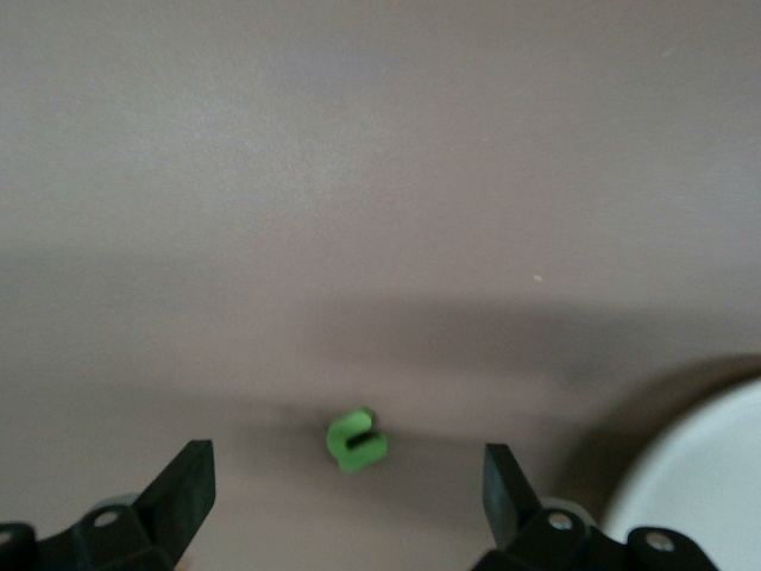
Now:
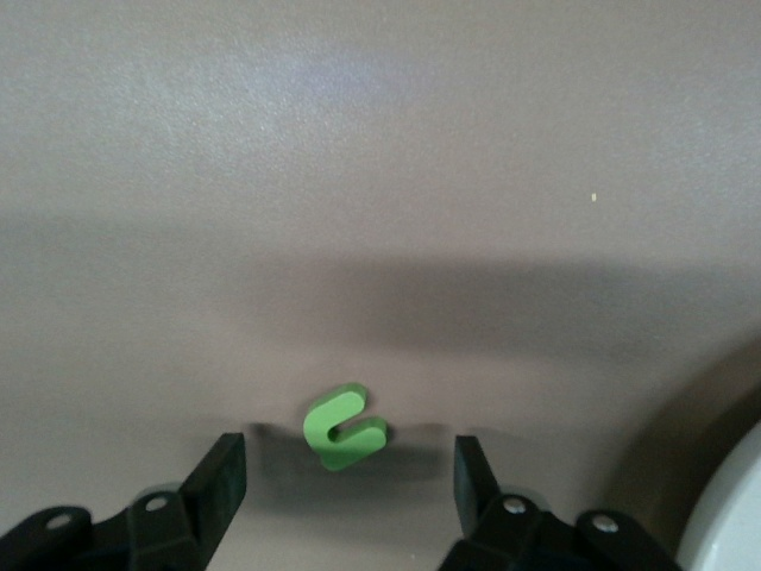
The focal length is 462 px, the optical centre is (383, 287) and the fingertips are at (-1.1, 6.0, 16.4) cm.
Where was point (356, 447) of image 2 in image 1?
[365, 455]
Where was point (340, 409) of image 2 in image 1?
[353, 425]
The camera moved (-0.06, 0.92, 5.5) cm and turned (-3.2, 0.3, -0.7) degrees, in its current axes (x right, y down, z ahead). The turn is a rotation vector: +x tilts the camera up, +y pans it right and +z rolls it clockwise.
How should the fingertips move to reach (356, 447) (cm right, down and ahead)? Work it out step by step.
Same point in image 1: (365, 455)
Lens distortion: small
With the camera's turn undone = (365, 455) rotated by (3.2, -0.3, 0.7) degrees = (361, 426)
Parallax in y = 426 - 447 = -21 px
Pixels from centre = 426 - 287 = 139 px
Depth = (focal length · move down - pixels from centre · move ahead) / parallax = (462 · 0.92 - 139 · 5.5) / (-21) = (425.04 - 764.5) / (-21) = -339.46 / (-21) = 16.2 cm
Right of the camera = (x - centre x) · depth / focal length = (356 - 383) · 16.2 / 462 = -0.9 cm
Down from the camera = (y - centre y) · depth / focal length = (447 - 287) · 16.2 / 462 = 5.6 cm
From the fingertips = (right, down, depth) - fingertips = (-0.9, 5.6, 16.2) - (-1.1, 6.0, 16.4) = (0.2, -0.4, -0.2) cm
Would closing now pinch that exact spot? yes
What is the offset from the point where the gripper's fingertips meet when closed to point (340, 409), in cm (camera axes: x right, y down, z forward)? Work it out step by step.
Same point in image 1: (353, 425)
Lens distortion: small
With the camera's turn undone = (353, 425) rotated by (3.2, -0.3, 0.7) degrees = (350, 397)
Parallax in y = 397 - 409 = -12 px
Pixels from centre = 397 - 287 = 110 px
Depth = (focal length · move down - pixels from centre · move ahead) / parallax = (462 · 0.92 - 110 · 5.5) / (-12) = (425.04 - 605) / (-12) = -179.96 / (-12) = 15.0 cm
Right of the camera = (x - centre x) · depth / focal length = (340 - 383) · 15.0 / 462 = -1.4 cm
Down from the camera = (y - centre y) · depth / focal length = (409 - 287) · 15.0 / 462 = 4.0 cm
From the fingertips = (right, down, depth) - fingertips = (-1.4, 4.0, 15.0) - (-1.1, 6.0, 16.4) = (-0.3, -2.0, -1.4) cm
Would closing now pinch that exact spot? no
